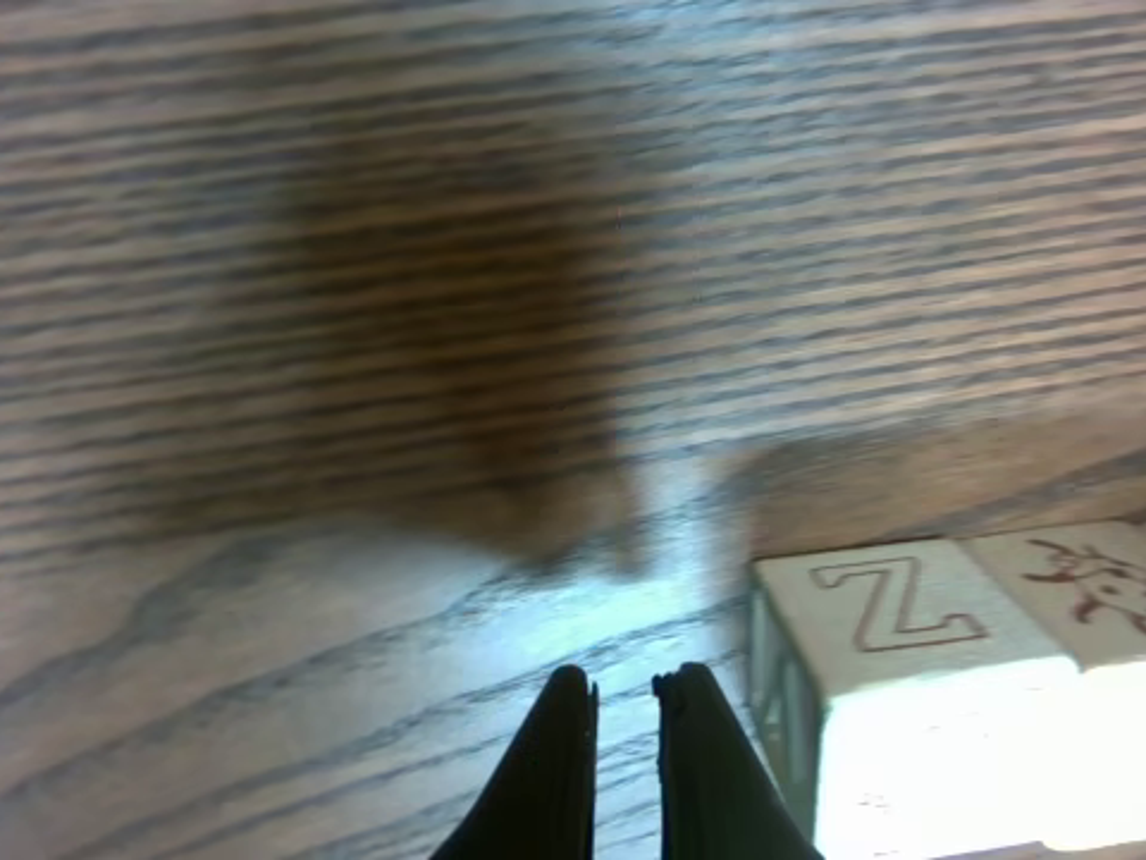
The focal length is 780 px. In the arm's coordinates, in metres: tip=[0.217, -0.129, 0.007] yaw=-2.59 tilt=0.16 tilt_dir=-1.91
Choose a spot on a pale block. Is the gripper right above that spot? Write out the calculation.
Pale block: pixel (932, 667)
Spot straight below the gripper: (595, 616)
Error right in the image ~ 0.036 m
Error up in the image ~ 0.009 m, after correcting for the viewing angle (in raw pixels, the point is below the landing spot)
Image right, in the arm's axes = (cos(yaw), sin(yaw)) = (cos(-2.59), sin(-2.59)) = (-0.852, -0.524)
Image up, in the arm's axes = (-sin(yaw), cos(yaw)) = (0.524, -0.852)
Move = error right * image right + error up * image up = 0.036 * (-0.852, -0.524) + 0.009 * (0.524, -0.852) = (-0.026, -0.027) m
New position = tip + move = (0.217, -0.129) + (-0.026, -0.027) = (0.191, -0.156) m
Distance to move = sqrt((-0.026)**2 + (-0.027)**2) = 0.037 m
Lined up (within 0.02 m)? 0.037 >= 0.02, so no
